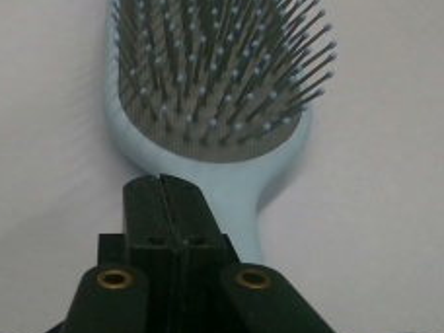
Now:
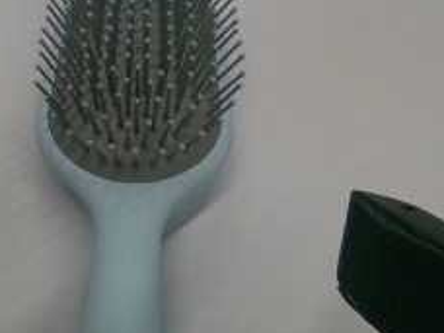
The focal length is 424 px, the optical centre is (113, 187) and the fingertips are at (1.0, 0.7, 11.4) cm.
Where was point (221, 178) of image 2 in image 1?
[298, 161]
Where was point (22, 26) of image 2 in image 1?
[58, 11]
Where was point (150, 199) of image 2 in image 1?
[242, 179]
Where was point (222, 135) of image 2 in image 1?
[302, 118]
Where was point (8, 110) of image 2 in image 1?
[52, 89]
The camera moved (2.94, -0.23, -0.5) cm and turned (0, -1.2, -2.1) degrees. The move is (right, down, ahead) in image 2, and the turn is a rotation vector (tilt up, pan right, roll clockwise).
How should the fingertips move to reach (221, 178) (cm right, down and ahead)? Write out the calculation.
In image 1: (298, 161)
Lens distortion: small
Without the rotation = (298, 161) rotated by (0, 1.2, 2.1) degrees = (310, 168)
Parallax in x = 310 − 221 = 89 px
Pixels from centre = 310 − 113 = 197 px
Depth = (focal length × move right − pixels from centre × move ahead) / parallax = (424 × 2.94 − 197 × (-0.5)) / 89 = (1246.56 − (-98.5)) / 89 = 1345.06 / 89 = 15.1 cm
Right of the camera = (x − centre x) × depth / focal length = (221 − 113) × 15.1 / 424 = 3.8 cm
Down from the camera = (y − centre y) × depth / focal length = (178 − 187) × 15.1 / 424 = -0.3 cm
Offset = (right, down, depth) − fingertips = (3.8, -0.3, 15.1) − (1.0, 0.7, 11.4) = (2.8, -1.0, 3.7) cm
If I closed now, would that point be between the fingertips? no
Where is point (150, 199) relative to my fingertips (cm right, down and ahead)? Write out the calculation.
In image 1: (242, 179)
Lens distortion: small
Without the rotation = (242, 179) rotated by (0, 1.2, 2.1) degrees = (252, 184)
Parallax in x = 252 − 150 = 102 px
Pixels from centre = 252 − 113 = 139 px
Depth = (focal length × move right − pixels from centre × move ahead) / parallax = (424 × 2.94 − 139 × (-0.5)) / 102 = (1246.56 − (-69.5)) / 102 = 1316.06 / 102 = 12.9 cm
Right of the camera = (x − centre x) × depth / focal length = (150 − 113) × 12.9 / 424 = 1.1 cm
Down from the camera = (y − centre y) × depth / focal length = (199 − 187) × 12.9 / 424 = 0.4 cm
Offset = (right, down, depth) − fingertips = (1.1, 0.4, 12.9) − (1.0, 0.7, 11.4) = (0.1, -0.3, 1.5) cm
If I closed now, would that point be between the fingertips? no
